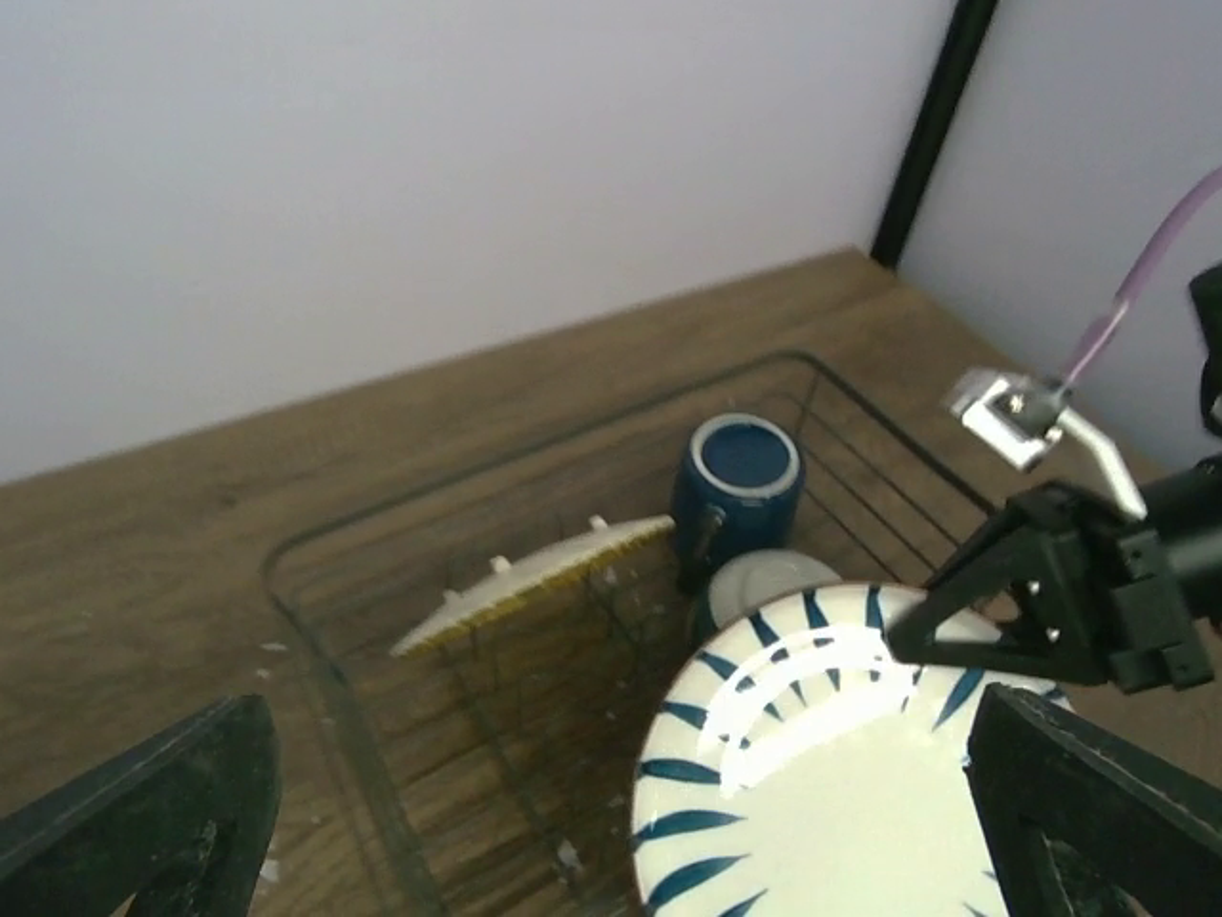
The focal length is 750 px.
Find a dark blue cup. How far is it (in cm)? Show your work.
Pixel: (739, 478)
Edges: (672, 492), (791, 521)
Size in pixels = sqrt((791 - 672)^2 + (521 - 492)^2) = 122 px
True size: about 8.2 cm
Distance = focal length * true size / size in pixels = 750 * 8.2 / 122 = 50.4 cm
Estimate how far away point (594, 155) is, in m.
0.64
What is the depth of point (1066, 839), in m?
0.07
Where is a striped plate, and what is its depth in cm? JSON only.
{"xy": [804, 784], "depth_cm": 32.5}
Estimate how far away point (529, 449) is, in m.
0.63
